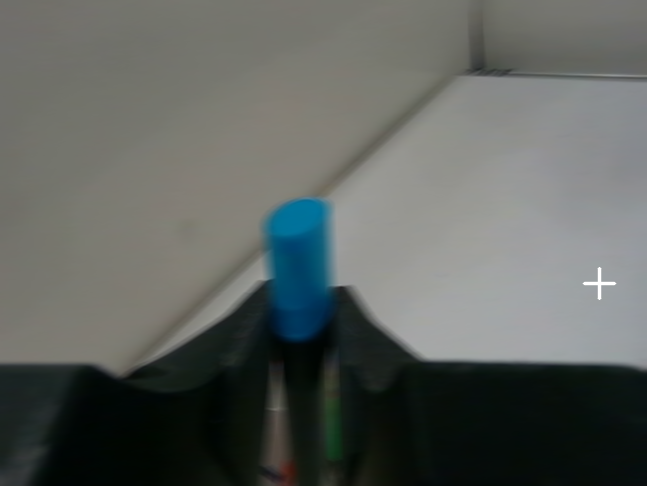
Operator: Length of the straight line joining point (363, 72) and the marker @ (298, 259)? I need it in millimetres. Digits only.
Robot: 560
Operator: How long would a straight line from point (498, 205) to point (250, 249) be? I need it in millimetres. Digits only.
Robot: 299
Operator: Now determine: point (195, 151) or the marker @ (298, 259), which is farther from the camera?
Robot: point (195, 151)
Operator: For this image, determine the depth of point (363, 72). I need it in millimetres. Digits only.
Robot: 610
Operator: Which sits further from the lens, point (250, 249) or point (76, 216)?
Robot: point (250, 249)
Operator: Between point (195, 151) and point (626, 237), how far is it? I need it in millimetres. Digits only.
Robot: 435
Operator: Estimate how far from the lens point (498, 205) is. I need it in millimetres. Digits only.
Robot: 503
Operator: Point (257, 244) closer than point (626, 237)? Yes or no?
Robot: no
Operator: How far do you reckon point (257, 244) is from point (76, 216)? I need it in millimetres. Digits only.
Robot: 217
